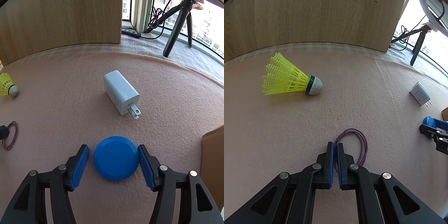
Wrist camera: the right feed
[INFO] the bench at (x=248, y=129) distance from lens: 11 centimeters
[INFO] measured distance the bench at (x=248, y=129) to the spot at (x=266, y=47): 22 centimeters
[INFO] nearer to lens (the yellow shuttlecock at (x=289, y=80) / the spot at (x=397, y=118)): the yellow shuttlecock at (x=289, y=80)
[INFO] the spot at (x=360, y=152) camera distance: 13 centimeters
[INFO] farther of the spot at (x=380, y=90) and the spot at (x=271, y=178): the spot at (x=380, y=90)
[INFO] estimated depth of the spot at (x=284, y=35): 19 centimeters
